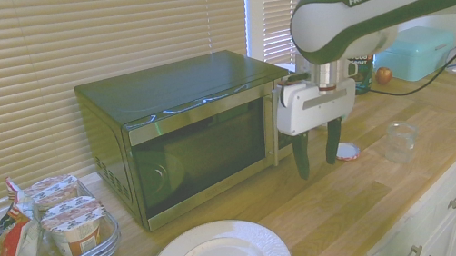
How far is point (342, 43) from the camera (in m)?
0.463
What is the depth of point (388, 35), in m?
0.537
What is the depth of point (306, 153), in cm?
64.3
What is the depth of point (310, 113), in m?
0.620
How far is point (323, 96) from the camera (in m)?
0.647
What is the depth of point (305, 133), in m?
0.631
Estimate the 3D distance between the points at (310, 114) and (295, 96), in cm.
5.4
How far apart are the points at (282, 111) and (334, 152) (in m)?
0.179
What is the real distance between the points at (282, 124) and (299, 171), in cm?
11.5
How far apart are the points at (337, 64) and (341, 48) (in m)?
0.143
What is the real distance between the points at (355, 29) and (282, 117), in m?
0.209
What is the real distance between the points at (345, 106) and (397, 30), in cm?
19.9
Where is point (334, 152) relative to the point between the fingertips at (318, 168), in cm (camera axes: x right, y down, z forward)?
3.4, -2.8, 1.6
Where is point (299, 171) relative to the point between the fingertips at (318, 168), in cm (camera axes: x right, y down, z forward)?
-3.8, -0.1, -3.3
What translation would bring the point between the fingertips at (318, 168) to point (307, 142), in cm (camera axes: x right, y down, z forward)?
-2.5, -5.6, -6.0
